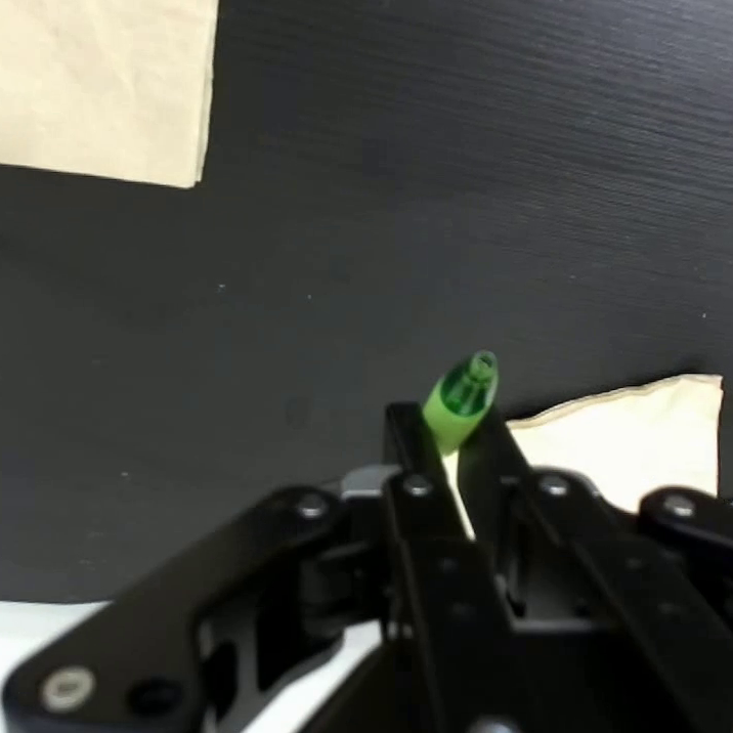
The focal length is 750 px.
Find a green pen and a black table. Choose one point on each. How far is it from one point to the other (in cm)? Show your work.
Green pen: at (460, 402), depth ~ 15.3 cm
Black table: at (32, 359), depth ~ 31.9 cm
Difference in the image plane ~ 14.7 cm
Depth difference = 31.9 - 15.3 = 16.6 cm
Straight-line distance = sqrt(difference in the image plane**2 + depth difference**2) = sqrt(14.7**2 + 16.6**2) = 22.2 cm
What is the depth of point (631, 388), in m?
0.363
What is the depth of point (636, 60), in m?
0.264
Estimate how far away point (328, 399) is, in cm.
34.9
